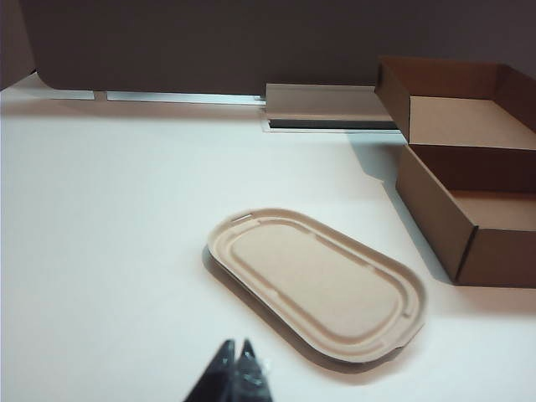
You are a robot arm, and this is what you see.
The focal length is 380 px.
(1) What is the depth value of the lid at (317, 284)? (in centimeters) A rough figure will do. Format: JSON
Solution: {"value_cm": 32}
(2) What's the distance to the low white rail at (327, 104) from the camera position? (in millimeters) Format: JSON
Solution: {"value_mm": 748}
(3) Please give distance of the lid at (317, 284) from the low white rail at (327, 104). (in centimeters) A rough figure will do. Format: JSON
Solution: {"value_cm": 50}
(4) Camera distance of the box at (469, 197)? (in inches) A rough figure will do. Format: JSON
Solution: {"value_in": 19}
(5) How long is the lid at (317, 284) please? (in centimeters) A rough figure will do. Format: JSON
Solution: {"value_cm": 20}
